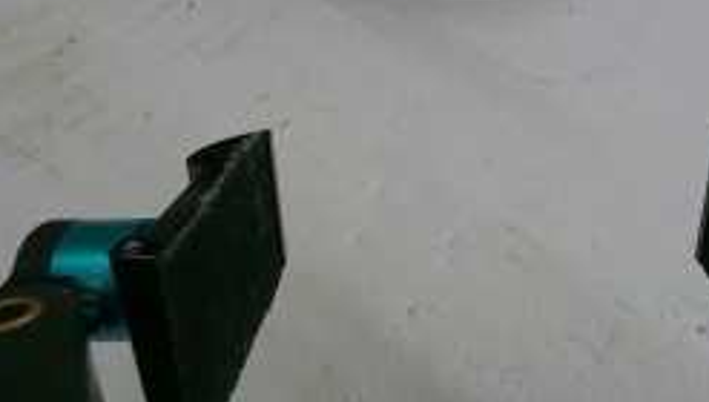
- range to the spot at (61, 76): 229 millimeters
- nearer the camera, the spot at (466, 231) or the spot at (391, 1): The spot at (466, 231)
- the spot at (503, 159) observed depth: 208 millimeters
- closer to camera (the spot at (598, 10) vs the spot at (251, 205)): The spot at (251, 205)
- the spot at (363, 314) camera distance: 175 millimeters
